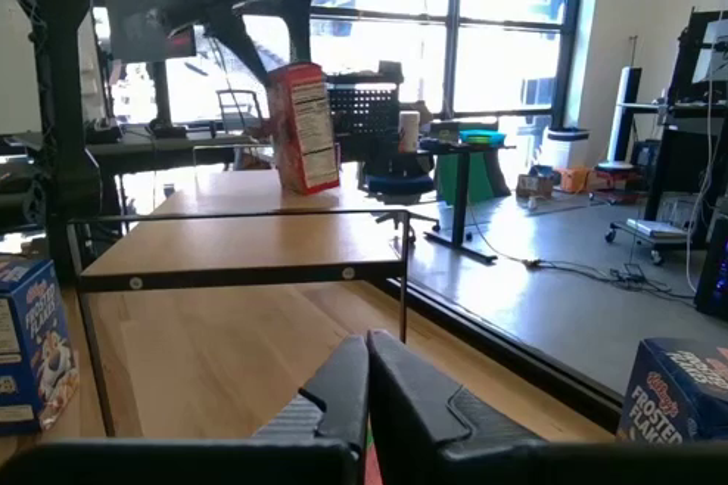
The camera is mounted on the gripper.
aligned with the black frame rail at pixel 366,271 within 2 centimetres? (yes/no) No.
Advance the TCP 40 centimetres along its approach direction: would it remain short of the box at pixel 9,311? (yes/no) No.
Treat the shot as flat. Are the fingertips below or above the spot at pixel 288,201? Below.
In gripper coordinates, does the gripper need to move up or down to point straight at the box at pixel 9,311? Down.
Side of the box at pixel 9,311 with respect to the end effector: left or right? Left.
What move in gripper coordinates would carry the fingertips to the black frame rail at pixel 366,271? 1.5 centimetres to the right, 5.0 centimetres down, 17.8 centimetres forward.
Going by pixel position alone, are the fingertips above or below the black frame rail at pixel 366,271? Below.
